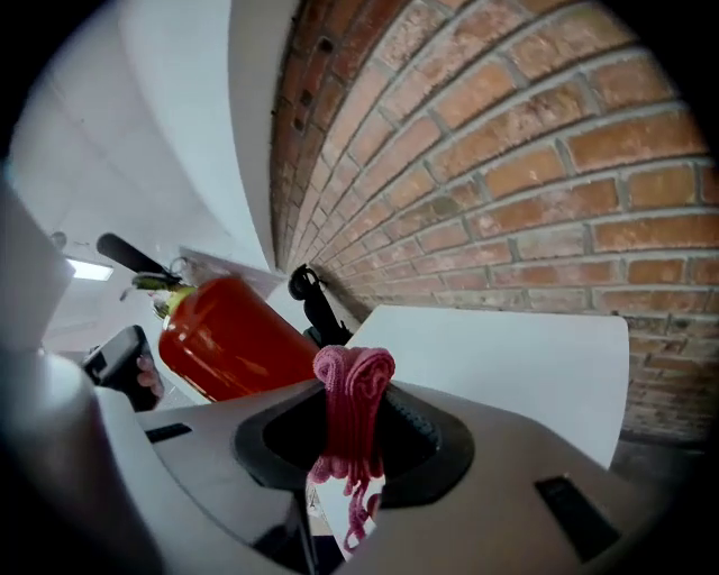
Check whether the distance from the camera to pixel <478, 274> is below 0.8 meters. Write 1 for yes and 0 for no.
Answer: 1
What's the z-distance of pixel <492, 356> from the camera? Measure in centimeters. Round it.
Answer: About 27 centimeters.
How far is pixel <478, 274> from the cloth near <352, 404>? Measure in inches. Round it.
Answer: About 14 inches.
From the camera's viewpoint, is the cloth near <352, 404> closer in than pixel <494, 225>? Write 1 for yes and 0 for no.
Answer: 1
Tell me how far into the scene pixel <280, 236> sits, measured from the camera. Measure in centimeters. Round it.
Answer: 108 centimeters from the camera.
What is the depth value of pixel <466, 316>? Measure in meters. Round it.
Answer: Estimated at 0.40 meters.
